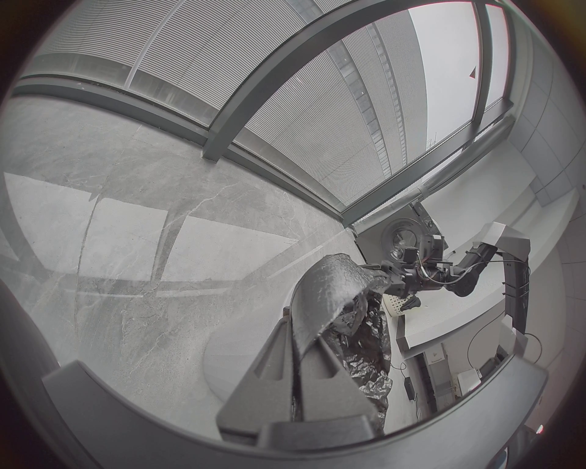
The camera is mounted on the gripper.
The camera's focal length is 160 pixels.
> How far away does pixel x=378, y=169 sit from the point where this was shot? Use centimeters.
~118.5 centimeters
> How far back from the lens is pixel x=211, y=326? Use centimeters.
~27.4 centimeters
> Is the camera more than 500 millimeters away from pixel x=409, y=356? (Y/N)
Y
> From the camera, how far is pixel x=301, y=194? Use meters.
~1.057 meters
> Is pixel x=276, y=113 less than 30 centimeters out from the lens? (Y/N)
N
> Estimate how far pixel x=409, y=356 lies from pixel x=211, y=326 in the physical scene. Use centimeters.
~171.4 centimeters
